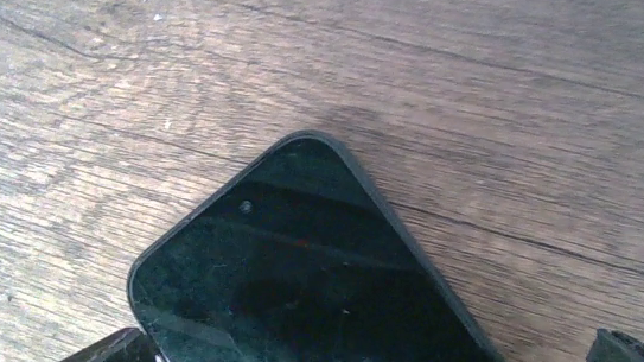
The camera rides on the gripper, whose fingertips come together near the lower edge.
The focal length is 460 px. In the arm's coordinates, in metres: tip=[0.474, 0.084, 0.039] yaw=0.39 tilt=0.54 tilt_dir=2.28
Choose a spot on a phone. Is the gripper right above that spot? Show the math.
Phone: at (325, 354)
Spot straight below the gripper: (380, 345)
Offset right in the picture ≈ -0.013 m
Offset up in the picture ≈ -0.002 m
Picture right, in the arm's axes = (cos(yaw), sin(yaw)) = (cos(0.39), sin(0.39)) = (0.925, 0.380)
Picture up, in the arm's axes = (-sin(yaw), cos(yaw)) = (-0.380, 0.925)
Move = offset right · picture right + offset up · picture up = -0.013 · (0.925, 0.380) + (-0.002) · (-0.380, 0.925) = (-0.011, -0.007) m
New position = tip + move = (0.474, 0.084) + (-0.011, -0.007) = (0.463, 0.077) m
Distance to move = √((-0.011)² + (-0.007)²) = 0.013 m
Lined up (within 0.02 m)? 0.013 < 0.02, so yes
